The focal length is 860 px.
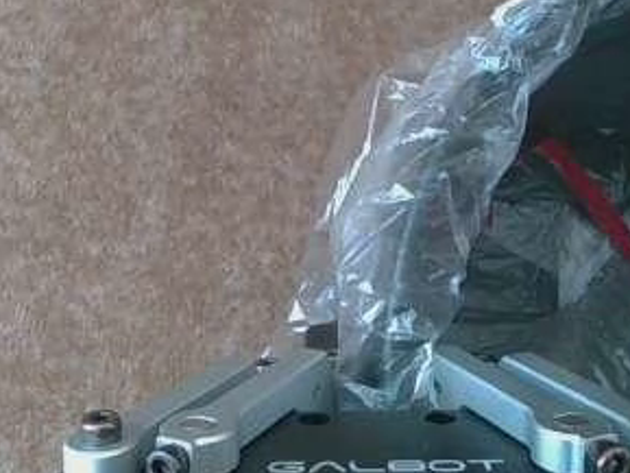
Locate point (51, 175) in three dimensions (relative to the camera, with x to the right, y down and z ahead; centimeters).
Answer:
(-13.7, -3.2, 44.5)

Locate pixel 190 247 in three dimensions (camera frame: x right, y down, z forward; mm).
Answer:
(-65, 5, 453)

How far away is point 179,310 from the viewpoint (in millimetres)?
447

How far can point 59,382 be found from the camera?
16.94 inches

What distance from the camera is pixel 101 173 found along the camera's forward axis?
0.45 metres

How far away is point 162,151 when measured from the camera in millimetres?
459

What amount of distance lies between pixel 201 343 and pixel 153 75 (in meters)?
0.15

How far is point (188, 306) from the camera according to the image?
448 millimetres

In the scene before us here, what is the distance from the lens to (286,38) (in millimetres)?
483

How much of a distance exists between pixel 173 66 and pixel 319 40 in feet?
0.28

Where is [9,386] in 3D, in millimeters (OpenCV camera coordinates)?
(-148, 72, 425)

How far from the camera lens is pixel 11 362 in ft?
1.40

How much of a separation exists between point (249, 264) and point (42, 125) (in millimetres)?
132

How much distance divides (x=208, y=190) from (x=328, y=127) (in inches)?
3.02

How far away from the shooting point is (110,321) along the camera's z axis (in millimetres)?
440

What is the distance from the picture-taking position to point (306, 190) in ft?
1.54
